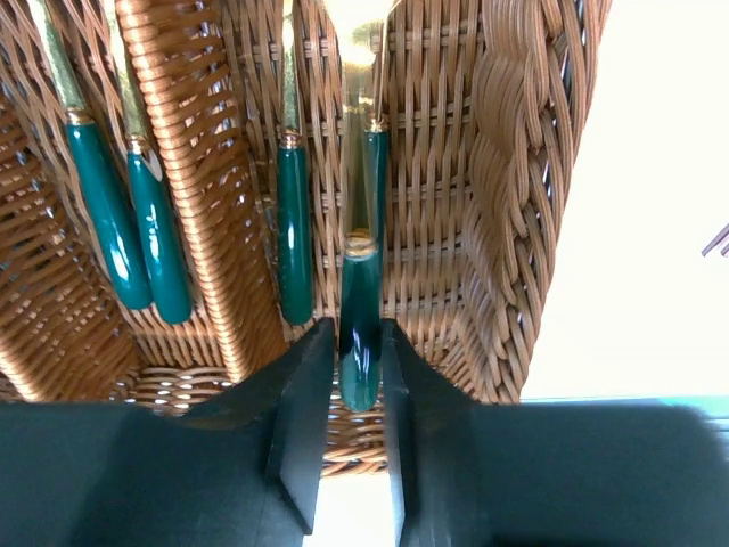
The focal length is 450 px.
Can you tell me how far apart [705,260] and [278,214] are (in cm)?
19.6

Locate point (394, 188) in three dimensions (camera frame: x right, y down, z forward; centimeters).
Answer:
(0.8, -3.2, 17.8)

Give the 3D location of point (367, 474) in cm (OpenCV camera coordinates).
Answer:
(-0.3, 9.1, 19.9)

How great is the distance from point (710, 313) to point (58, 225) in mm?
309

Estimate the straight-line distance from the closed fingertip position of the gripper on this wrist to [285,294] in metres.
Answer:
0.057

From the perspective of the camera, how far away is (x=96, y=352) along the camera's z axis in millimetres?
208

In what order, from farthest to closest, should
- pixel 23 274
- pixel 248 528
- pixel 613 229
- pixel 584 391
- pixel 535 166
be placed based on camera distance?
pixel 584 391 → pixel 613 229 → pixel 23 274 → pixel 535 166 → pixel 248 528

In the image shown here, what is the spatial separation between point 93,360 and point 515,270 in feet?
0.629

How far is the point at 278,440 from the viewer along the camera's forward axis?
0.289ft

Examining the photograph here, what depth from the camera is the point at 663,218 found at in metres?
0.194

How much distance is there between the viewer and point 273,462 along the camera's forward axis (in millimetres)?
88

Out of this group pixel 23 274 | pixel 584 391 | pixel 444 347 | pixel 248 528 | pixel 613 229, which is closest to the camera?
pixel 248 528

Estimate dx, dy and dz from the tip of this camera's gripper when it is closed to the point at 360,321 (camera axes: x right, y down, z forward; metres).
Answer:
(0.002, -0.004, -0.015)

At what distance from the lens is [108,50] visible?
0.497 feet

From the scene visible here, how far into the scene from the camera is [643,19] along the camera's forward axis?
0.150 metres

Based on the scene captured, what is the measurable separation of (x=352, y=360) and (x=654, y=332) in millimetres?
182

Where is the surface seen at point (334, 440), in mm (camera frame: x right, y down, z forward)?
(-18, 78, 205)

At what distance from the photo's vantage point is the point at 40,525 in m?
0.033

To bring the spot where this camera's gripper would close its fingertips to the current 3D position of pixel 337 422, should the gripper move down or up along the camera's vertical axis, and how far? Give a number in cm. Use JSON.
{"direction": "down", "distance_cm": 5.3}

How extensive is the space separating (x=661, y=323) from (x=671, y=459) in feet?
0.778

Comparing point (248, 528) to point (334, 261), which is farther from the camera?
point (334, 261)

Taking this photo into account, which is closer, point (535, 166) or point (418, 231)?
point (535, 166)

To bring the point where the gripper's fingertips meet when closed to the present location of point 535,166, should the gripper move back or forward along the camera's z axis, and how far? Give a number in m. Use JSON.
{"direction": "back", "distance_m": 0.029}

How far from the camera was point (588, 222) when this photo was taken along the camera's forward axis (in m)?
0.196

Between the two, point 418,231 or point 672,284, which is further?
point 672,284

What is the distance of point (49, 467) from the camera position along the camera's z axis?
3.3 cm

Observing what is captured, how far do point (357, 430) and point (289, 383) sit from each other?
0.125 metres
